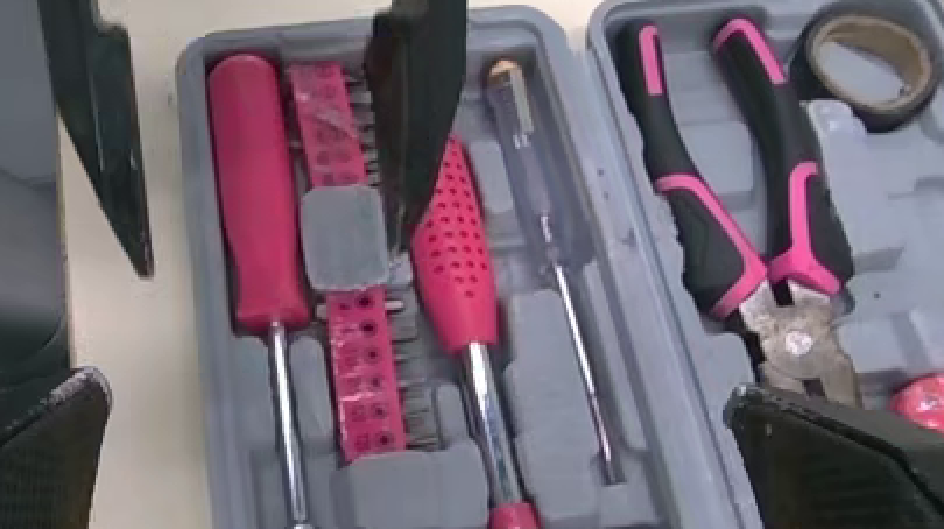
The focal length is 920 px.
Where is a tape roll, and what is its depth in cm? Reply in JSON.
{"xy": [858, 31], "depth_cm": 29.5}
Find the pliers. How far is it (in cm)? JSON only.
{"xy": [777, 299], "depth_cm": 25.8}
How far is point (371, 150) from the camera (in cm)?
27.5
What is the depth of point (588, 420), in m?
0.24
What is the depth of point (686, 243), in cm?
26.1
